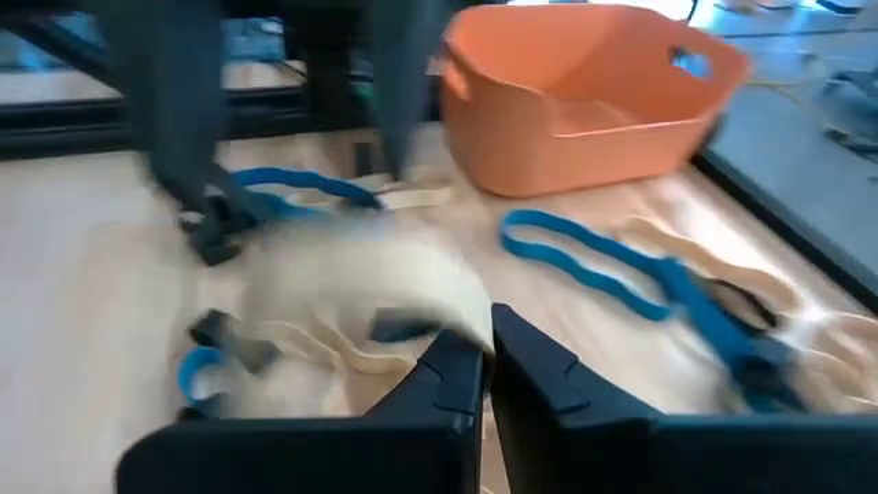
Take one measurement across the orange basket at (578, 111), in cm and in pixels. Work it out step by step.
Physical size ≈ 26.3 cm
Edges: (443, 100), (726, 100)
Apparent size = 726 - 443 = 283 px
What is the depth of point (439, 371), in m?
0.070
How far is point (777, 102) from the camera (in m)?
2.773
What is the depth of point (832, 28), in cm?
367.8
